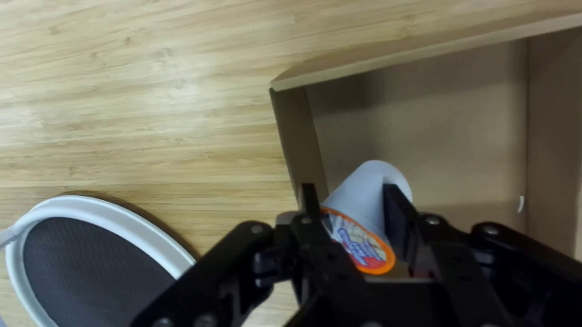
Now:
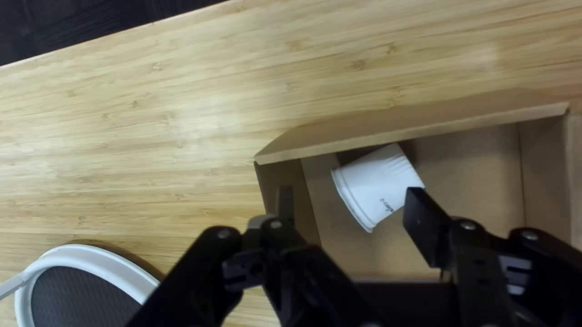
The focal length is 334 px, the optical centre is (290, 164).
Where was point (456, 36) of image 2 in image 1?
out of view
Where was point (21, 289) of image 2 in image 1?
[12, 243]
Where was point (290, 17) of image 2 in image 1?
out of view
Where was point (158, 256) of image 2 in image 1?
[158, 204]
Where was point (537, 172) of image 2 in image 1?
[549, 95]
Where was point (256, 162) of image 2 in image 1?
[272, 89]
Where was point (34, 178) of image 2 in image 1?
[17, 127]
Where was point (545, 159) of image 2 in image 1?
[561, 79]
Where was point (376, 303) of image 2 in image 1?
on the gripper
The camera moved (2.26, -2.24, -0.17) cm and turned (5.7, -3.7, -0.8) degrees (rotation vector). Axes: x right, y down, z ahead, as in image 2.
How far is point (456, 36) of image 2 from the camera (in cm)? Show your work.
In image 1: out of view, so can't triangulate
Depth: about 20.1 cm
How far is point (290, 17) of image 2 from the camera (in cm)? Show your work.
In image 1: out of view, so can't triangulate
Depth: about 23.0 cm
